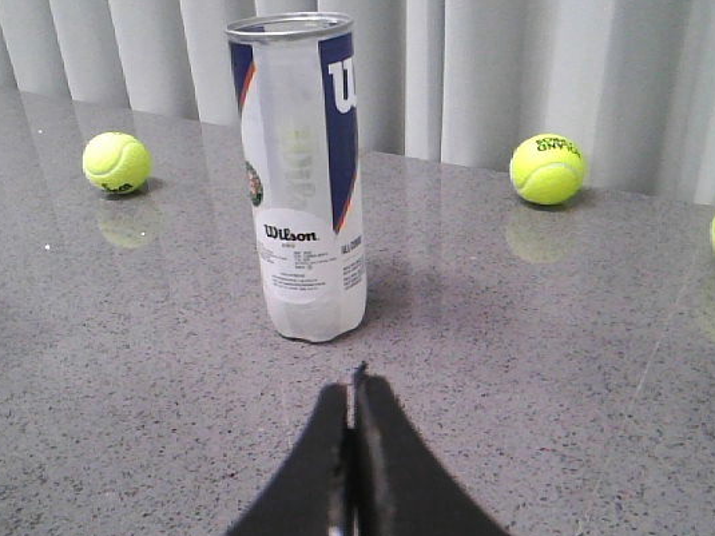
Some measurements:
[request] So how far away from us is pixel (x=289, y=488) in this picture?
[reply] 0.080 m
[request] Compute the depth of pixel (x=380, y=40) in camera coordinates.
[reply] 0.752 m
[request] What's the range from the camera to pixel (x=197, y=277)?
[reply] 0.546 m
[request] How far back from the lens is pixel (x=679, y=531)?
[reply] 0.314 m
[request] Measure pixel (x=380, y=40) to pixel (x=16, y=384), straight line.
[reply] 0.528 m
[request] From where this photo was taken, how far away is pixel (x=473, y=484)?
[reply] 0.342 m
[request] How far is pixel (x=296, y=480) from me, looking through this camera?
[reply] 0.082 m
